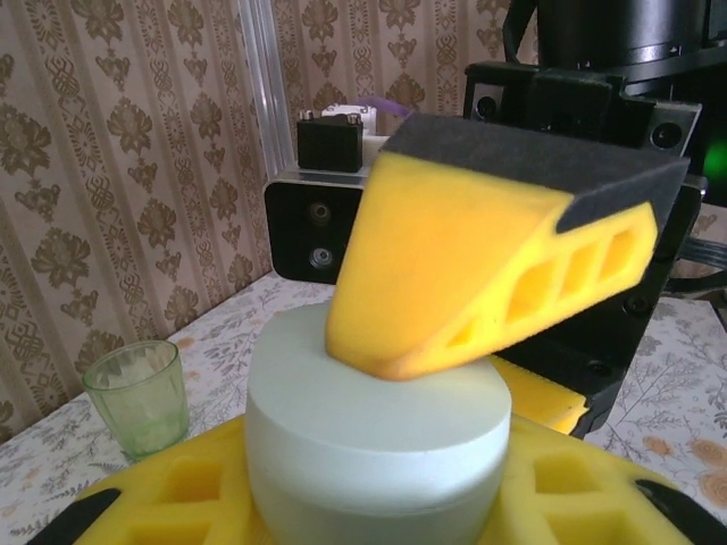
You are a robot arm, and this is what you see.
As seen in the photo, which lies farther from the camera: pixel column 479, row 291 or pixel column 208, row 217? Pixel column 208, row 217
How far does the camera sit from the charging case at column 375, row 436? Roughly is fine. Roughly 53 mm
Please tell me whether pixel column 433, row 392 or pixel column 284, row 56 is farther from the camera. Pixel column 284, row 56
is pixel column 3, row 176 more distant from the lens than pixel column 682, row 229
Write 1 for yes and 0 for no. 1
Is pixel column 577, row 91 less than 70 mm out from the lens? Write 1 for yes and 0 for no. 0
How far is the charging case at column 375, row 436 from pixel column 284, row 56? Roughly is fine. Roughly 846 mm
